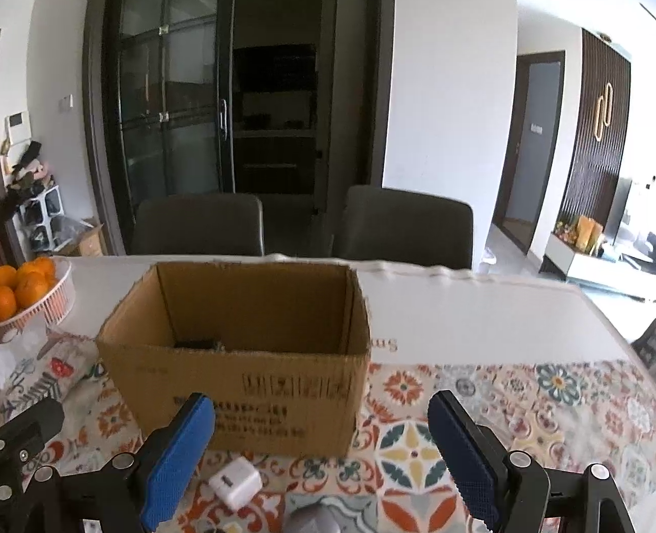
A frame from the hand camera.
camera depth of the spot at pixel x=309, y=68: 283.0 cm.
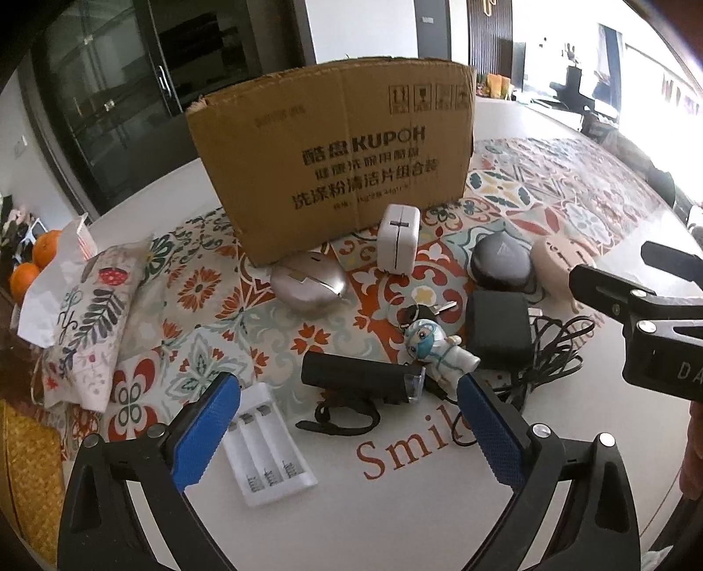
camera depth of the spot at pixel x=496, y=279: 18.1 cm.
